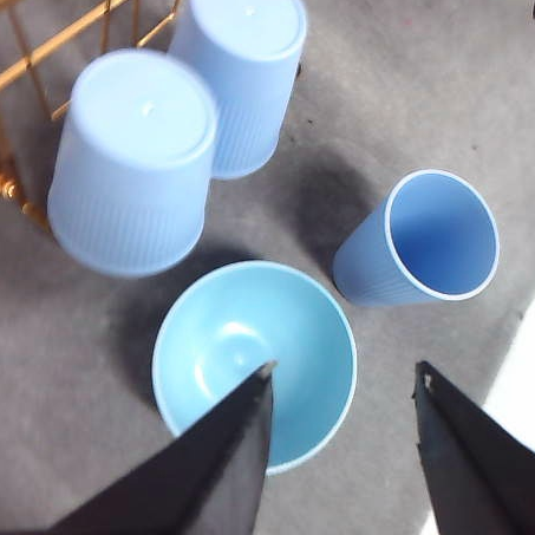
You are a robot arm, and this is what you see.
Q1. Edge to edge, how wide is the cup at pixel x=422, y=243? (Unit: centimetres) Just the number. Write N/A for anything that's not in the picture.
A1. 10.8

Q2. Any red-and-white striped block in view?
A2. no

